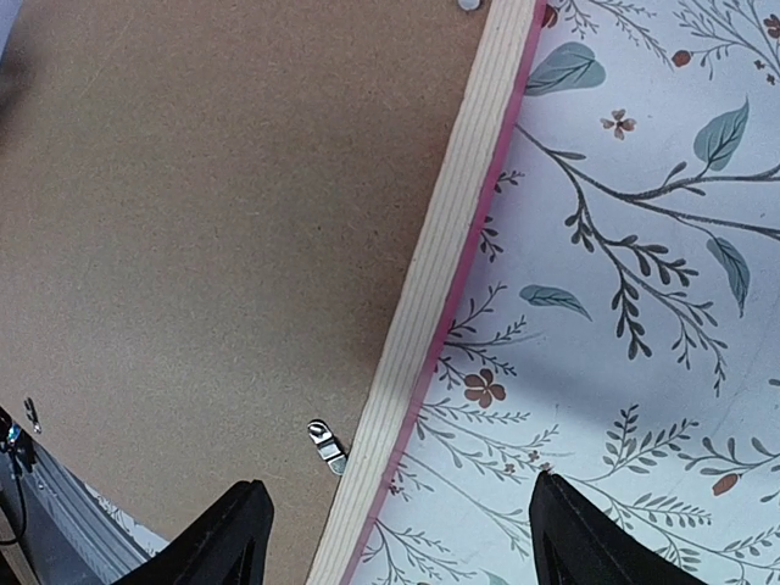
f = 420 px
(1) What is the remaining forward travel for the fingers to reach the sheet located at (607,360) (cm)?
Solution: 3.9 cm
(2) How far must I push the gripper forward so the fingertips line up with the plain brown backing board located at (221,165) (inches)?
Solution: 3.9 in
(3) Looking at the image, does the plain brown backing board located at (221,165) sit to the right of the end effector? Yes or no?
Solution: no
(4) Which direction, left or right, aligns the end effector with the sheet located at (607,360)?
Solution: right
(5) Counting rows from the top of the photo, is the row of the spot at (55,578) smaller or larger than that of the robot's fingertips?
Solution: larger
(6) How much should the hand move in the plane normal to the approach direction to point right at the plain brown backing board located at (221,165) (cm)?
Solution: 7.0 cm to the left and 6.8 cm up
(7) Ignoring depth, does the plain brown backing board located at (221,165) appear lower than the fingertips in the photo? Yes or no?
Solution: no
